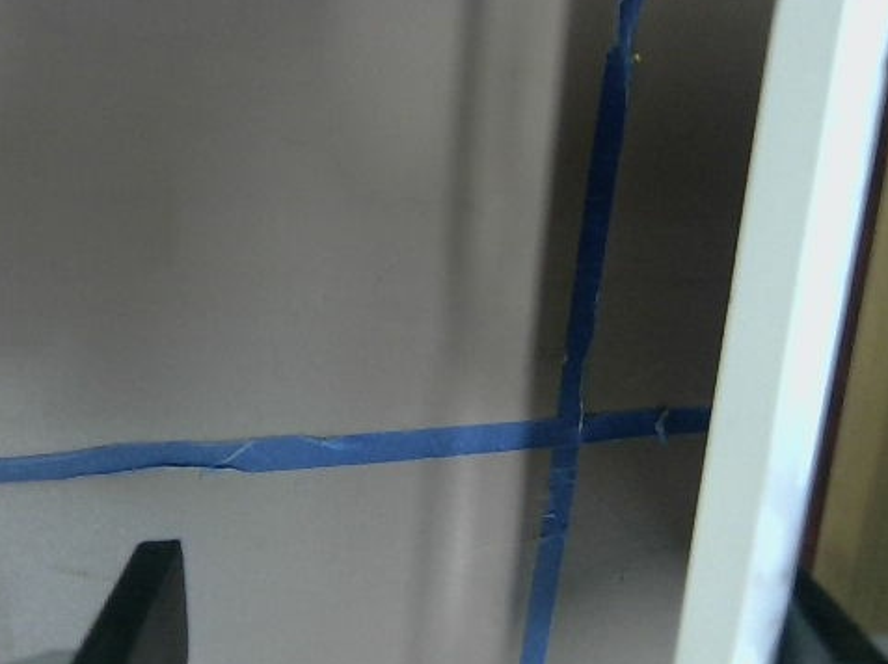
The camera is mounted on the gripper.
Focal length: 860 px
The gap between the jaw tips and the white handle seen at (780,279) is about 7.8 centimetres.
